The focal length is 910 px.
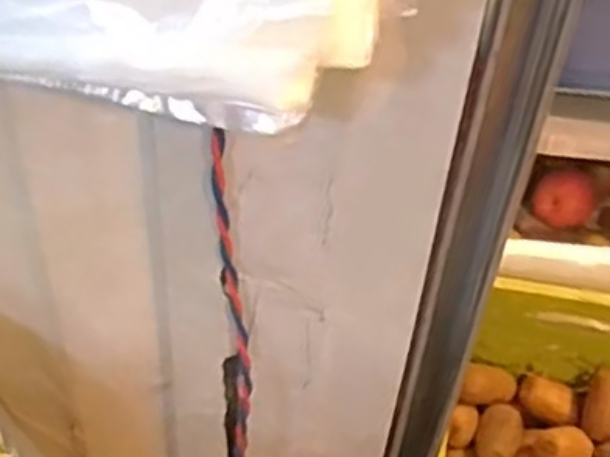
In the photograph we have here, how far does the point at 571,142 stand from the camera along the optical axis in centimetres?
104.0

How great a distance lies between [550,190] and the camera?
1.19 metres

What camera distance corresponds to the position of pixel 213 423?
677 millimetres

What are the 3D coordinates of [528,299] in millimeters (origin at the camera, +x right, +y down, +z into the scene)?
(230, 75, 934)

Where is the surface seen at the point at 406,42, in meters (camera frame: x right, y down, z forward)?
(0.047, -0.083, 0.428)

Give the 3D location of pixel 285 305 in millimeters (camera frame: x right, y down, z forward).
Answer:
(-12, 50, 575)

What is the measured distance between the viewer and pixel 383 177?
1.598ft

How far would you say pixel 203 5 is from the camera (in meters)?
0.30

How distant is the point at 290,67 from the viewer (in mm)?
294

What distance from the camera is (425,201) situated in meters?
0.49

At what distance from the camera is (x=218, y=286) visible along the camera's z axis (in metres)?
0.57

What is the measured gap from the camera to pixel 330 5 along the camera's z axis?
29.0 centimetres
